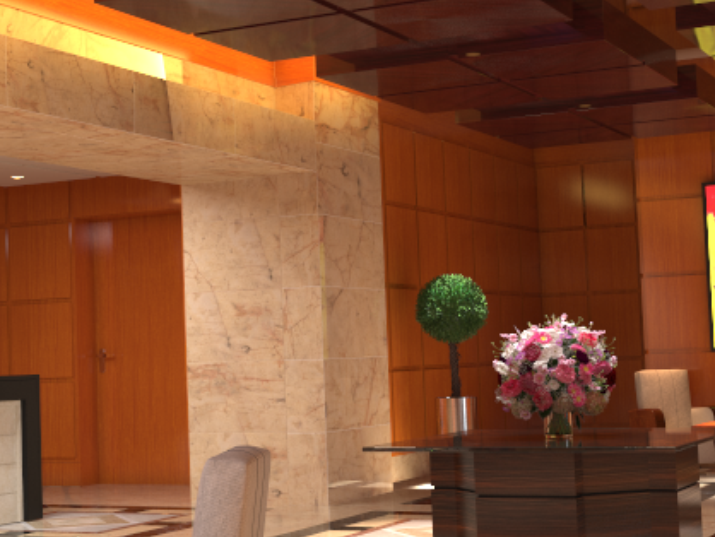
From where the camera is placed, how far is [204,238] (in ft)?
42.4

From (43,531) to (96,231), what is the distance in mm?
4898

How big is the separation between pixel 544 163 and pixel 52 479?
744 cm

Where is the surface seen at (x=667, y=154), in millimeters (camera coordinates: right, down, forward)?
(3235, -1192, 16072)

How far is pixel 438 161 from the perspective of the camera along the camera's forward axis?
15938mm

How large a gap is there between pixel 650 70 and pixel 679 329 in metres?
4.99

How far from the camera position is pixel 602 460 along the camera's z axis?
767 centimetres

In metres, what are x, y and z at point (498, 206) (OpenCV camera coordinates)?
(1.62, -0.72, 17.58)

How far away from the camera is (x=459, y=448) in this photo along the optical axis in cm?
760

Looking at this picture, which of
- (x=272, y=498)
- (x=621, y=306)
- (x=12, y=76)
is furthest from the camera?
(x=621, y=306)

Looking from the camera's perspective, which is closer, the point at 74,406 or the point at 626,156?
the point at 74,406

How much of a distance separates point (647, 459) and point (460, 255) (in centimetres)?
869

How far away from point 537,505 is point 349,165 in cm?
599

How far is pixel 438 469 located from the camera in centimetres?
821

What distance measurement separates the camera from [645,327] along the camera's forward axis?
16.1m

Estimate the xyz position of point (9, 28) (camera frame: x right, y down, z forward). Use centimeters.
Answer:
(-219, -151, 940)

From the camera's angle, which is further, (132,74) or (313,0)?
(132,74)

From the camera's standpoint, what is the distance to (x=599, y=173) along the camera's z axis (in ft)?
61.1

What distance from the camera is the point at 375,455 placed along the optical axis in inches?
522

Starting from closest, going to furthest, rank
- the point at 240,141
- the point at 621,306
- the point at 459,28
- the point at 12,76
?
the point at 12,76 → the point at 459,28 → the point at 240,141 → the point at 621,306

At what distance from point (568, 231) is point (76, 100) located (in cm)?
1032

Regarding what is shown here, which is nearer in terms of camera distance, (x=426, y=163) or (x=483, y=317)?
(x=483, y=317)

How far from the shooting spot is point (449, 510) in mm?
8189
